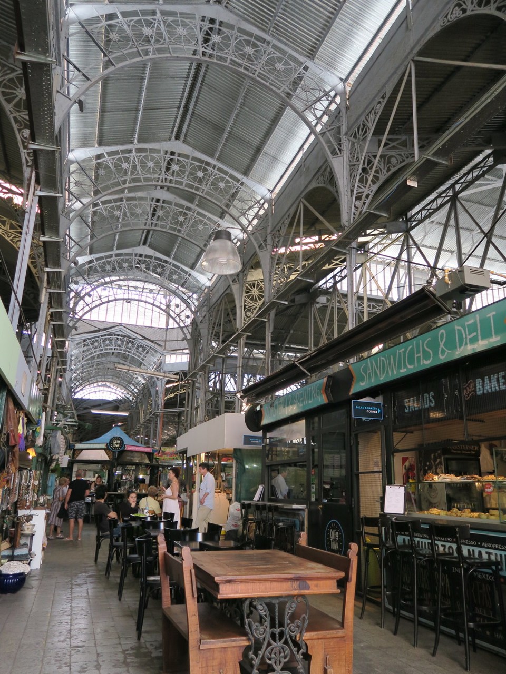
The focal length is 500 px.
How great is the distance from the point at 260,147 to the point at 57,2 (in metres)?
8.13

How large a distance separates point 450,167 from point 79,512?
13.6 m

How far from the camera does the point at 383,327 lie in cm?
737

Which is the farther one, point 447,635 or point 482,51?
point 482,51

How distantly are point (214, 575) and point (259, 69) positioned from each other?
10546 mm

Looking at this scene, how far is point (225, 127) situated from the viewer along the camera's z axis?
15.0 meters

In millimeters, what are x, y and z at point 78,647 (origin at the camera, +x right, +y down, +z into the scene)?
(-1670, 2979, 4781)

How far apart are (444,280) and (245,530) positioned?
7292mm

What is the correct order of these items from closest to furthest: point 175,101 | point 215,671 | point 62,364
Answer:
1. point 215,671
2. point 175,101
3. point 62,364

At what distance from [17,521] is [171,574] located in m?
5.80

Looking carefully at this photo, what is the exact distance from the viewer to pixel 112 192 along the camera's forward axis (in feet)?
49.9

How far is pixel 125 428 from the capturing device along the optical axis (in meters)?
64.2

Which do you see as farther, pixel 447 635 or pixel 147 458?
pixel 147 458

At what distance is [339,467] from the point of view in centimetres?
855

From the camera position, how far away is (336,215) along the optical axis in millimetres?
14258

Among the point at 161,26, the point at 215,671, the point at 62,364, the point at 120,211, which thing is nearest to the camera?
the point at 215,671

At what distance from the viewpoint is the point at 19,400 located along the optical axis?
8.42 m

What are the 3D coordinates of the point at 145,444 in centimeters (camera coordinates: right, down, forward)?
(-967, 963, 4475)

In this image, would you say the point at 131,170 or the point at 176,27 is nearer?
the point at 176,27

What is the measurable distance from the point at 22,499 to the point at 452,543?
9.06 metres

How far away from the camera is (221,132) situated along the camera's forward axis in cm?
1526

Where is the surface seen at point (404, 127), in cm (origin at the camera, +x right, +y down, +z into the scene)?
(302, -418, 995)

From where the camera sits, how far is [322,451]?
30.7 feet
